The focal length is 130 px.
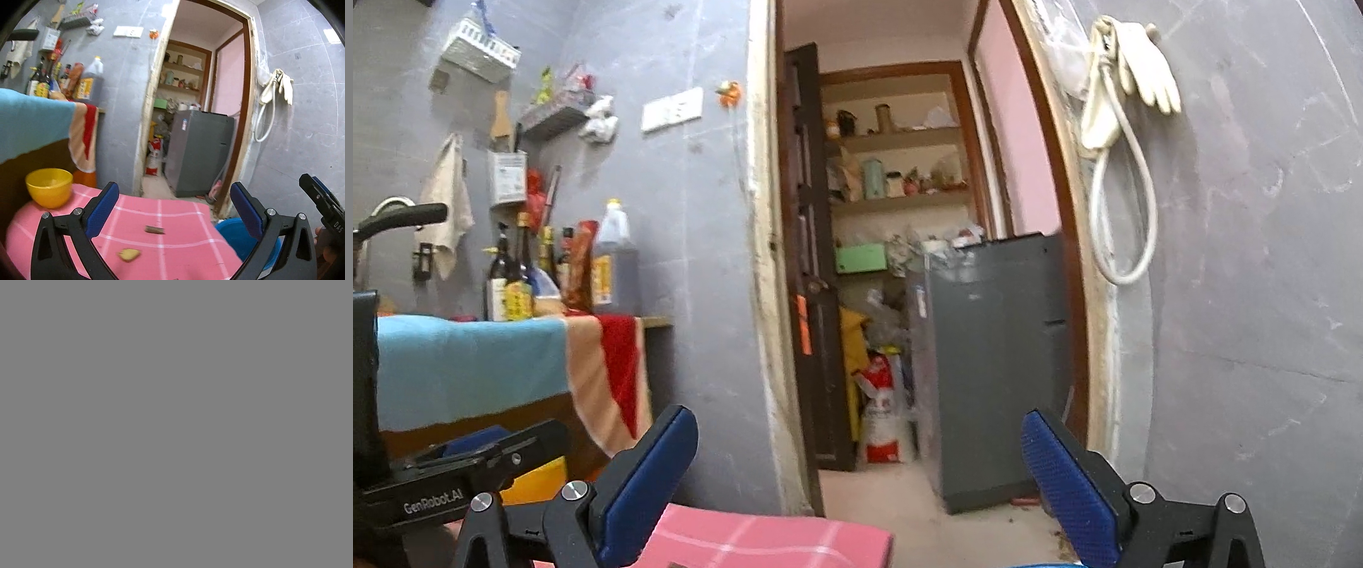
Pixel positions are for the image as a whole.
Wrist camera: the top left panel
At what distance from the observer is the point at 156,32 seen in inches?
22.24

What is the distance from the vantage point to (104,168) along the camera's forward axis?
2.238 ft

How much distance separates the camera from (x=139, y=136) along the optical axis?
69.7 cm

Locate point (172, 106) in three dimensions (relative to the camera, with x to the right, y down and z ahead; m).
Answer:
(-0.007, -0.554, 1.843)

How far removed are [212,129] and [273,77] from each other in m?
0.72

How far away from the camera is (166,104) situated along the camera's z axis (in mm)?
1797

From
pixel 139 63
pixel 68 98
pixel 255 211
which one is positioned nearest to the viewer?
pixel 255 211

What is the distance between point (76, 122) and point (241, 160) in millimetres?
1003

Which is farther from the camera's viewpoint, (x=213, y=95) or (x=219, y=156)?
(x=213, y=95)

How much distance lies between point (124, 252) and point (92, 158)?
0.45m

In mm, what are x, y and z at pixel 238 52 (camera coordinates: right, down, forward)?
(788, -1136, 1165)

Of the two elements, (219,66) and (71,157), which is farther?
(219,66)

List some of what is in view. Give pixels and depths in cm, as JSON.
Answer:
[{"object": "pink-clothed bench", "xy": [172, 215], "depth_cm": 31.1}]

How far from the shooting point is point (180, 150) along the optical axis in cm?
124.4

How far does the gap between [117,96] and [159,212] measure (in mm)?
592

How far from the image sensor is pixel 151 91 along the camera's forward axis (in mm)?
666

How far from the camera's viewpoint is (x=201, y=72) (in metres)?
1.91

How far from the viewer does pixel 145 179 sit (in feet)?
5.01
